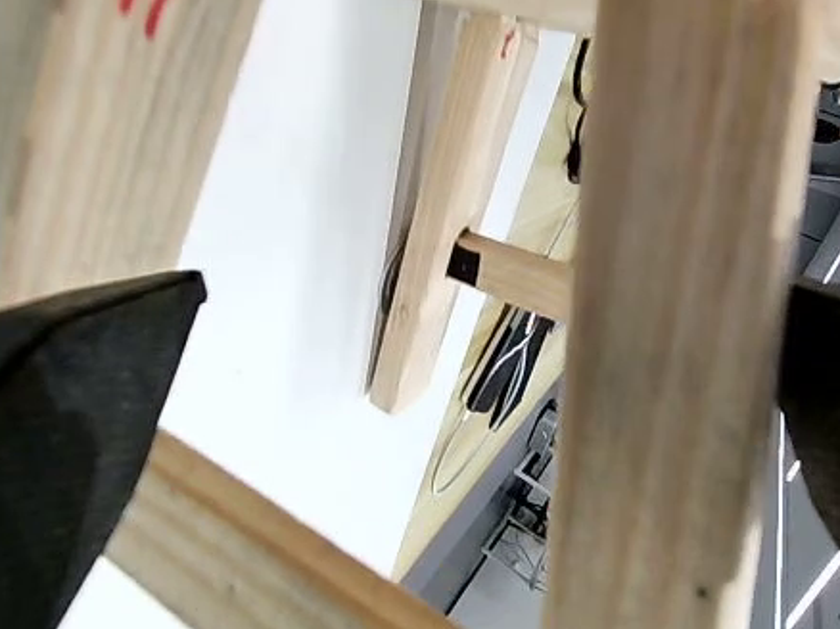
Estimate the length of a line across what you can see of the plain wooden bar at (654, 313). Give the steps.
Physical size ≈ 2.4 cm
Opposite edges: (571, 306), (781, 325)
Size in pixels = √((781 - 571)² + (325 - 306)²) = 211 px
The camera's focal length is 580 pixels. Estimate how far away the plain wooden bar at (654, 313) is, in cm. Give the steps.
Depth = focal length · physical size / size in pixels = 580 · 2.4 / 211 = 6.6 cm
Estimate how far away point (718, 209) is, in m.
0.06
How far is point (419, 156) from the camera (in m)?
0.26
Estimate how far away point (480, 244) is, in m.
0.27
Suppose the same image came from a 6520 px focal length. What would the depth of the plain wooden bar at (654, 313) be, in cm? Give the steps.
Depth = focal length · physical size / size in pixels = 6520 · 2.4 / 211 = 74.2 cm
